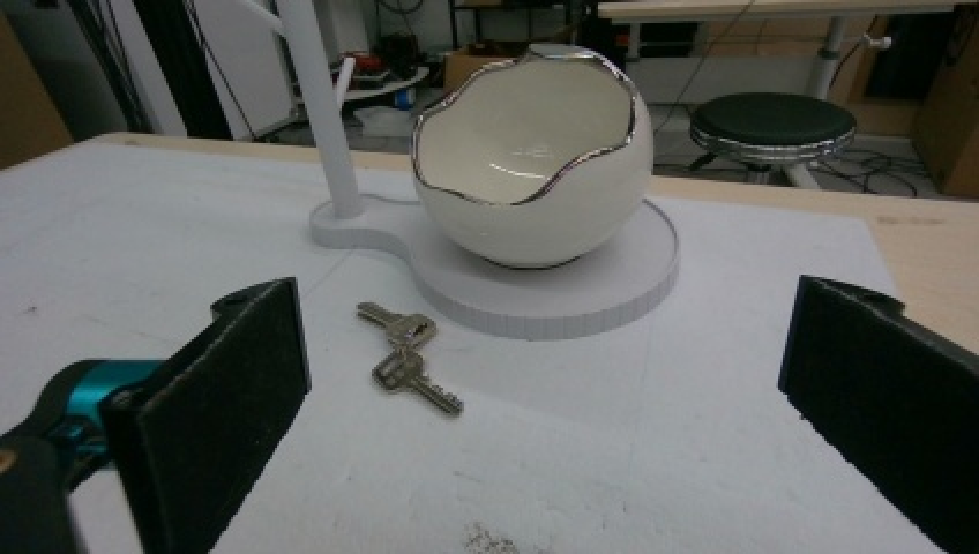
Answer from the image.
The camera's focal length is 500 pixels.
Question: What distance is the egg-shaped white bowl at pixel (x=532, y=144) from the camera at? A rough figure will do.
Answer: 33 centimetres.

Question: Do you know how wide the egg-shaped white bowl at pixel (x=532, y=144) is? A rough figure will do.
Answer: 12 centimetres.

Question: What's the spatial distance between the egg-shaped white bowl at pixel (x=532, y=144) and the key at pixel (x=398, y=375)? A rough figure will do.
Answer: 18 centimetres.

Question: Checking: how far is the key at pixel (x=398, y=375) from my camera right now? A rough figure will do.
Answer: 24 centimetres.

